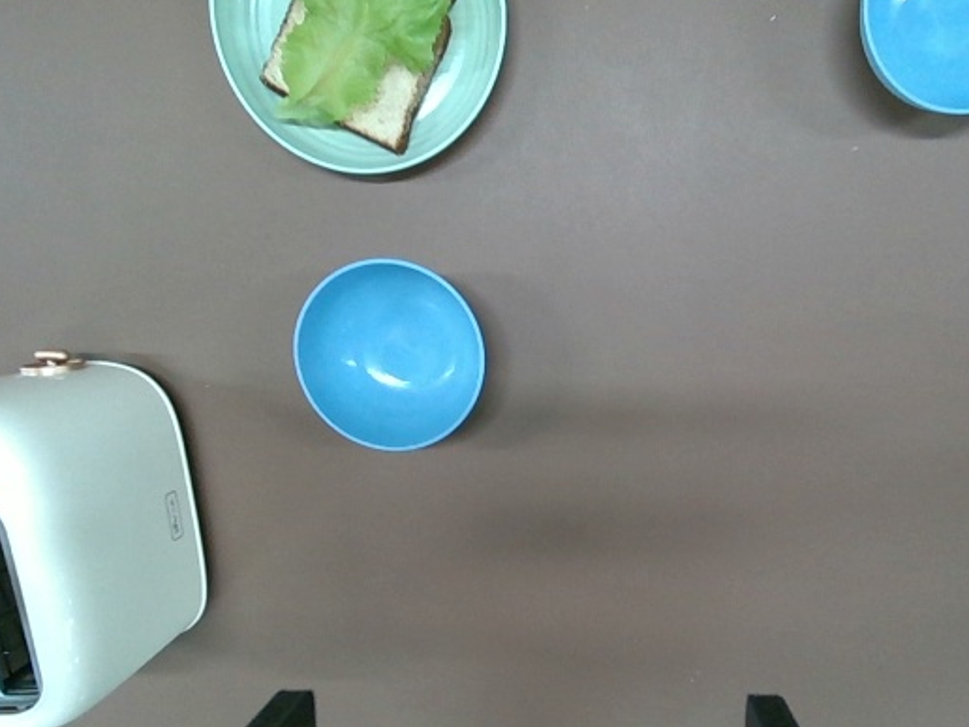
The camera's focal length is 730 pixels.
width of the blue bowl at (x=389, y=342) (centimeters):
13.3
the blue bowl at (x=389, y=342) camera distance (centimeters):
55.5
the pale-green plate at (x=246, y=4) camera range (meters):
0.497
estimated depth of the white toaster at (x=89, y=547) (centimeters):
46.0
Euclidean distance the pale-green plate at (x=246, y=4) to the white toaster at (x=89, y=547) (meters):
0.379
